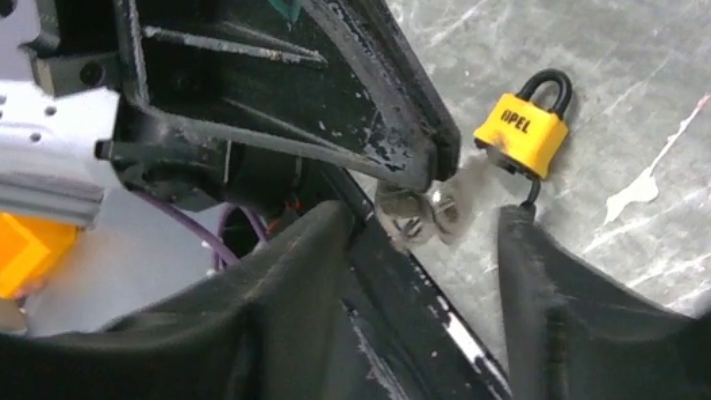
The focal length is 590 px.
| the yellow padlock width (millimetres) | 45 |
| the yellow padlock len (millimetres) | 69 |
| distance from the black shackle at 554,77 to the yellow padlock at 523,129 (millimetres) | 40 |
